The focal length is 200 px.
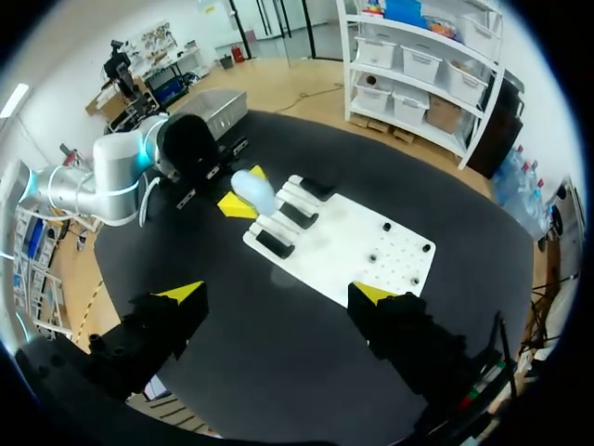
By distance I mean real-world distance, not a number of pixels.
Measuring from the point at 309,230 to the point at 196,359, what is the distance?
0.295 metres

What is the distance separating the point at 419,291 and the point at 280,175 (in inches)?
12.91

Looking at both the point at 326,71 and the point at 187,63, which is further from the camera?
the point at 187,63

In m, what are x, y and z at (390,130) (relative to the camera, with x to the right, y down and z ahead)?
(0.926, -0.761, 1.434)

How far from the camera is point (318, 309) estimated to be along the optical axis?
0.844 ft

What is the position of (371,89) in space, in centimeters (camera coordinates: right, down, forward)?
(65.6, -96.5, 115.6)

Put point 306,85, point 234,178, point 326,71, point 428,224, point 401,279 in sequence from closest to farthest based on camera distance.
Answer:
point 234,178, point 401,279, point 428,224, point 306,85, point 326,71

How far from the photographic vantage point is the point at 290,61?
260.9 centimetres

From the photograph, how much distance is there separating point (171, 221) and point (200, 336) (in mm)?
250

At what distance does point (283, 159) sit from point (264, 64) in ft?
11.538

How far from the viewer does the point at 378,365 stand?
0.645 feet

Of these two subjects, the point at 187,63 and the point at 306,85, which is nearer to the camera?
the point at 306,85

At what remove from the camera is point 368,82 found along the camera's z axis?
1.104 meters

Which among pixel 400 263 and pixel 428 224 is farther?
pixel 428 224

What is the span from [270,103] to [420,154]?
1618mm

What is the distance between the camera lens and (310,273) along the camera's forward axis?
0.919ft

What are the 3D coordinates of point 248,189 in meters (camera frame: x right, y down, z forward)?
(-0.035, -0.027, 0.185)

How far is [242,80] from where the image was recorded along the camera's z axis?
2463 millimetres

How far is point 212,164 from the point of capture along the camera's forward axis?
0.783 feet

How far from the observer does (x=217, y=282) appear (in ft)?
0.991

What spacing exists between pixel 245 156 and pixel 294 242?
0.244m

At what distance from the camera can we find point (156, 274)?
32.5 centimetres

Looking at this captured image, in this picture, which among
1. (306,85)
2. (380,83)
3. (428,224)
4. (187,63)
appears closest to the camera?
(428,224)
